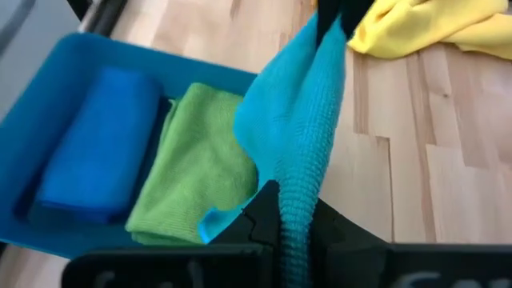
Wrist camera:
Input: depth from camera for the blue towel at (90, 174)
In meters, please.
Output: 0.226 meters
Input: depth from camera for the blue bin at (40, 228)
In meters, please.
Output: 0.219 meters
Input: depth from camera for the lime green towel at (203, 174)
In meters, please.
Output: 0.242 meters
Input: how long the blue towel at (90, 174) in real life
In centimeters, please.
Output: 14.5 centimeters
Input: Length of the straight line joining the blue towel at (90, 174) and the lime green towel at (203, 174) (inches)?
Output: 3.9 inches
